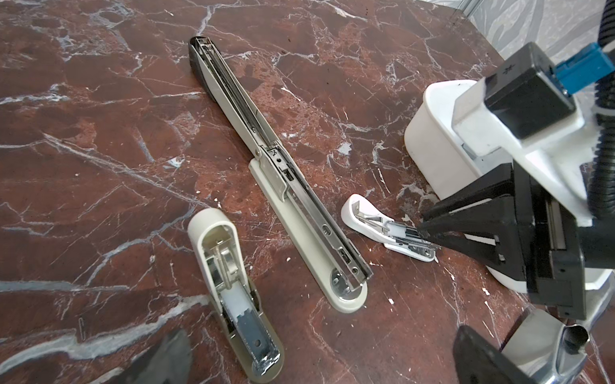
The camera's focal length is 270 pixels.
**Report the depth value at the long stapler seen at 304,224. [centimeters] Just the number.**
23.4

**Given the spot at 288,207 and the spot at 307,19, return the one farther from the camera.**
spot at 307,19

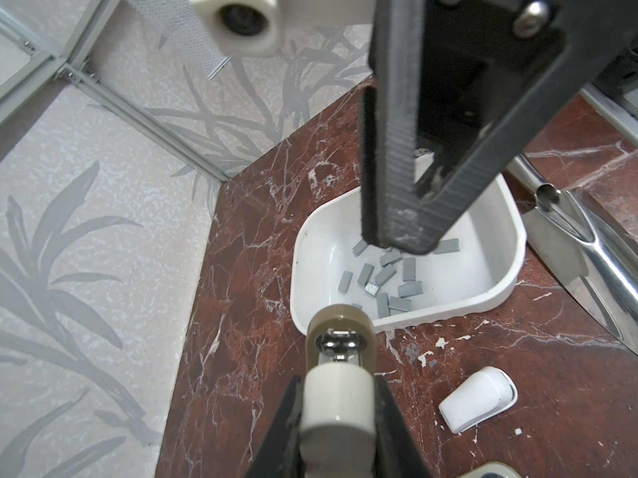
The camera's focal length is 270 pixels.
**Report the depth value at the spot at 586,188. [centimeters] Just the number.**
23.5

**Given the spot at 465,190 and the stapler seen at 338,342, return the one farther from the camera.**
stapler seen at 338,342

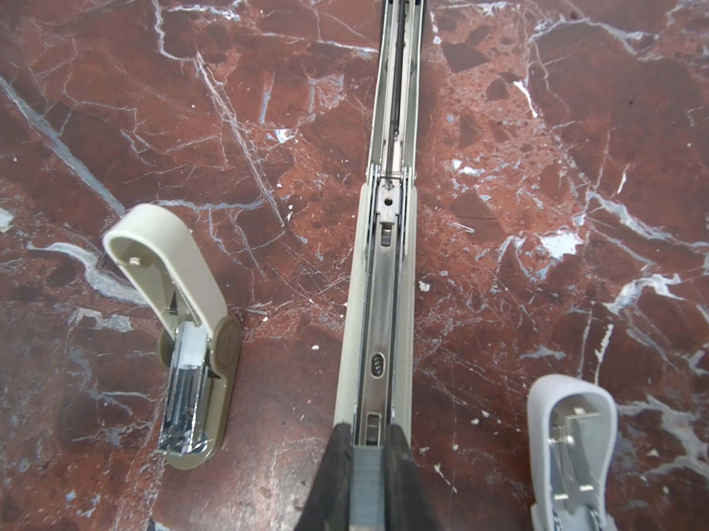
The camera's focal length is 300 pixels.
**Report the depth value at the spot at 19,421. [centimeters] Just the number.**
15.8

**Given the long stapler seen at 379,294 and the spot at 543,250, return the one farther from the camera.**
spot at 543,250

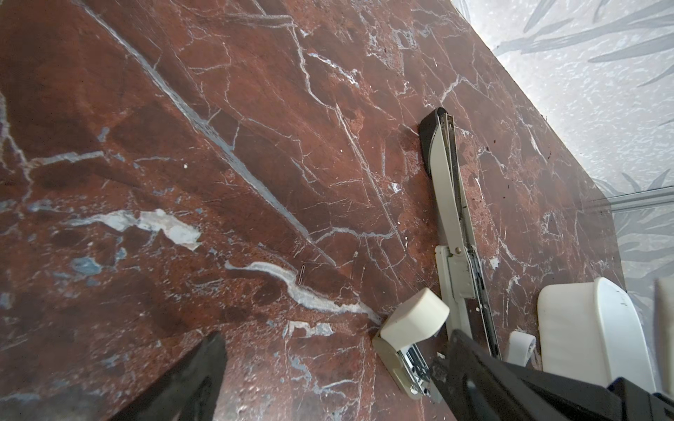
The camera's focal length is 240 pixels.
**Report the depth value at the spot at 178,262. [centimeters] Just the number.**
13.2

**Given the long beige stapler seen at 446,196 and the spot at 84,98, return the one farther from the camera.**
long beige stapler seen at 446,196

